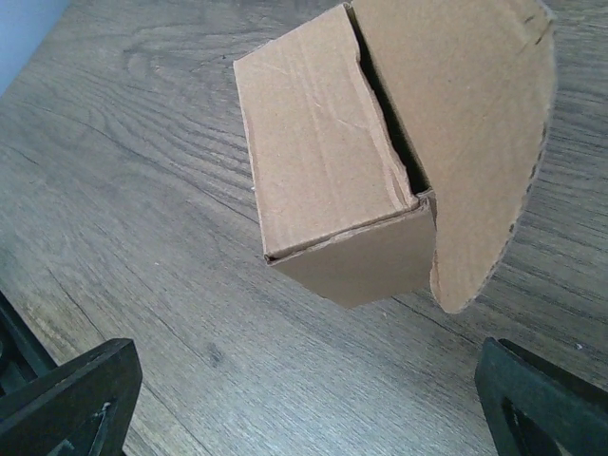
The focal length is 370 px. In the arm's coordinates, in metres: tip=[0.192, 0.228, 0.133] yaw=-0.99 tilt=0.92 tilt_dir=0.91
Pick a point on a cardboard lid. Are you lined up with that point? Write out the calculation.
Cardboard lid: at (465, 68)
Going straight down, the gripper lands at: (395, 377)
Gap right in the image: about 0.048 m
Gap up in the image: about 0.063 m
Image right, in the arm's axes = (cos(yaw), sin(yaw)) = (cos(-0.99), sin(-0.99)) = (0.549, -0.836)
Image up, in the arm's axes = (-sin(yaw), cos(yaw)) = (0.836, 0.549)
Move = gap right * image right + gap up * image up = 0.048 * (0.549, -0.836) + 0.063 * (0.836, 0.549) = (0.079, -0.006) m
Goal = tip + move = (0.192, 0.228) + (0.079, -0.006) = (0.271, 0.222) m
Distance to move = sqrt(0.079^2 + (-0.006)^2) = 0.079 m
Lined up (within 0.02 m)? 0.079 >= 0.02, so no
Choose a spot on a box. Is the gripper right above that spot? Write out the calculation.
Box: at (359, 187)
Going straight down, the gripper lands at: (395, 377)
Gap right in the image: about 0.013 m (as if seen from straight overhead; perspective puts the point's pixel left of the landing spot)
Gap up in the image: about 0.056 m
Image right, in the arm's axes = (cos(yaw), sin(yaw)) = (cos(-0.99), sin(-0.99)) = (0.549, -0.836)
Image up, in the arm's axes = (-sin(yaw), cos(yaw)) = (0.836, 0.549)
Move = gap right * image right + gap up * image up = 0.013 * (0.549, -0.836) + 0.056 * (0.836, 0.549) = (0.054, 0.020) m
Goal = tip + move = (0.192, 0.228) + (0.054, 0.020) = (0.246, 0.248) m
Distance to move = sqrt(0.054^2 + 0.020^2) = 0.058 m
Lined up (within 0.02 m)? 0.058 >= 0.02, so no
